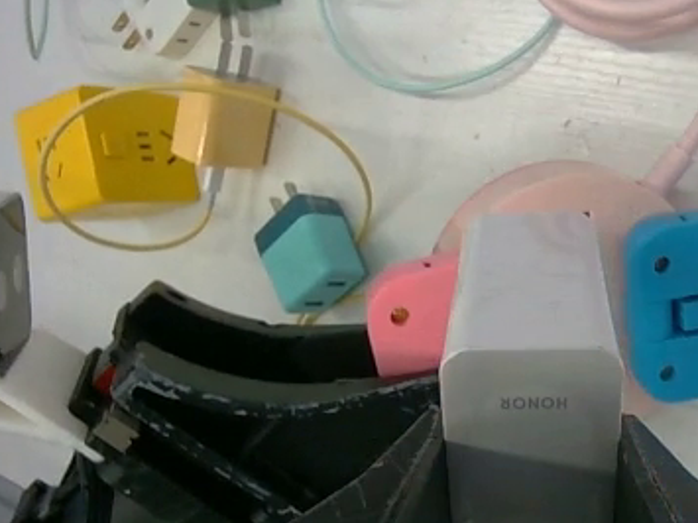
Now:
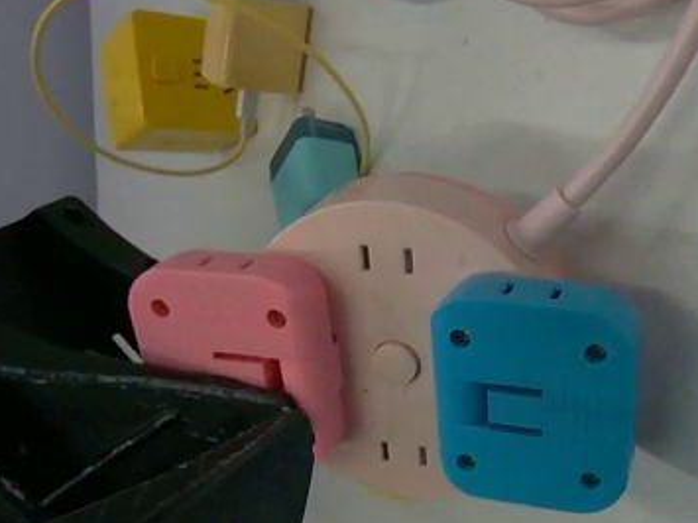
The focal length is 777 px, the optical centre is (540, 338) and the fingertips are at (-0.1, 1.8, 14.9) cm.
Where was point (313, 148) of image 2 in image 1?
[313, 222]
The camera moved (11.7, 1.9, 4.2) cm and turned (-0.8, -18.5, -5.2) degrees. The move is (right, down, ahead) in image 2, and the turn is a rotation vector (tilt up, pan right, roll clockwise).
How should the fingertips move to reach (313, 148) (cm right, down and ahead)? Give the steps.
Same point in image 1: (313, 222)
Lens distortion: small
Corrected for the turn = (313, 222) rotated by (0.8, 18.5, 5.2) degrees = (581, 207)
Parallax in x = 581 - 313 = 268 px
Pixels from centre = 581 - 540 = 41 px
Depth = (focal length * move right - pixels from centre * move ahead) / parallax = (777 * 11.7 - 41 * 4.2) / 268 = (9090.9 - 172.2) / 268 = 8918.7 / 268 = 33.3 cm
Right of the camera = (x - centre x) * depth / focal length = (313 - 540) * 33.3 / 777 = -9.7 cm
Down from the camera = (y - centre y) * depth / focal length = (148 - 338) * 33.3 / 777 = -8.1 cm
From the fingertips = (right, down, depth) - fingertips = (-9.7, -8.1, 33.3) - (-0.1, 1.8, 14.9) = (-9.6, -9.9, 18.4) cm
Between the fingers? no
